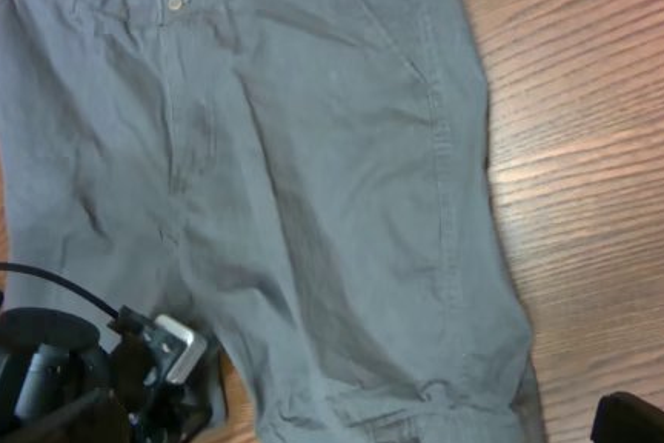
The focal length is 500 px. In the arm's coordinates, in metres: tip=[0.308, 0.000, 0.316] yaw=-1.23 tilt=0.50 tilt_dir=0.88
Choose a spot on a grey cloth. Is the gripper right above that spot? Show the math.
Grey cloth: pixel (239, 111)
Spot straight below the gripper: (468, 278)
Error right in the image: about -0.214 m
Error up in the image: about 0.149 m
Image right, in the arm's axes = (cos(yaw), sin(yaw)) = (cos(-1.23), sin(-1.23)) = (0.334, -0.942)
Image up, in the arm's axes = (-sin(yaw), cos(yaw)) = (0.942, 0.334)
Move = error right * image right + error up * image up = -0.214 * (0.334, -0.942) + 0.149 * (0.942, 0.334) = (0.069, 0.251) m
Target = tip + move = (0.308, 0.000) + (0.069, 0.251) = (0.377, 0.251) m
Length of the move = sqrt(0.069^2 + 0.251^2) = 0.260 m
Lined up (within 0.02 m)? 0.260 >= 0.02, so no
